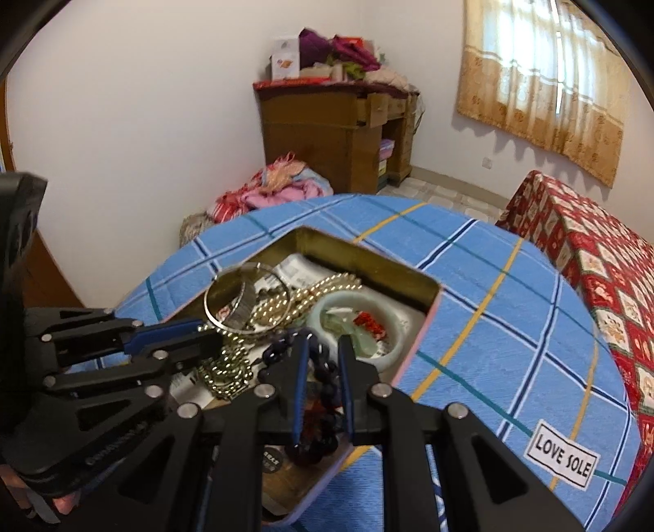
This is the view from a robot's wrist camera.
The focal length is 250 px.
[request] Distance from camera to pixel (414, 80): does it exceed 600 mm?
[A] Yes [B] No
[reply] A
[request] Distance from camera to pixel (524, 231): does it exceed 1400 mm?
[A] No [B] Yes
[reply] A
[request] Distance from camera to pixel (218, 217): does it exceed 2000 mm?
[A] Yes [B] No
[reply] B
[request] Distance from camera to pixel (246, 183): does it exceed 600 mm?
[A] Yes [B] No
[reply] A
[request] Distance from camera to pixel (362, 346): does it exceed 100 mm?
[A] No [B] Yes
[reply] B
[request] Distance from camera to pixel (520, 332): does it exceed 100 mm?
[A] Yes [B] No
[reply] A
